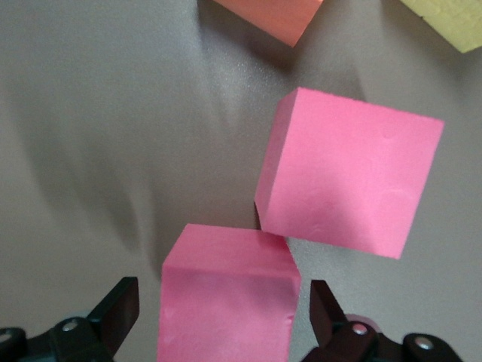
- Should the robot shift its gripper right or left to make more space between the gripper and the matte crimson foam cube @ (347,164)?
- left
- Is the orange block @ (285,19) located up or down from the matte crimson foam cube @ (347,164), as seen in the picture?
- up
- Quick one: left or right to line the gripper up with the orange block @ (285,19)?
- right
